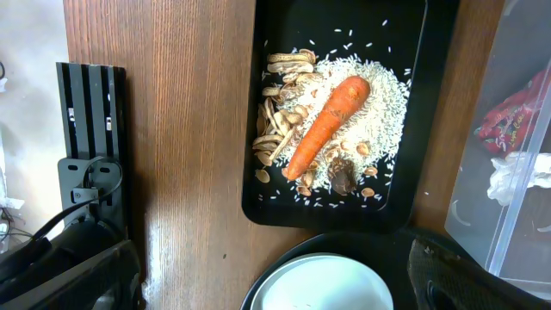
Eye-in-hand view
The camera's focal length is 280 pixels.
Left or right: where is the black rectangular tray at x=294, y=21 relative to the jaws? Right.
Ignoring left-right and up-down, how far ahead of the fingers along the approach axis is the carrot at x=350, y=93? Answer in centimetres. 22.0 centimetres.
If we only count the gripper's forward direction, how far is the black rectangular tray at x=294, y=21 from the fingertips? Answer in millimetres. 261 millimetres.
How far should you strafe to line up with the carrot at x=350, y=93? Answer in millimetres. 77 millimetres right.
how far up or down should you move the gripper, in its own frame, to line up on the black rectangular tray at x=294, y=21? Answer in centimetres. 7.0 centimetres up.
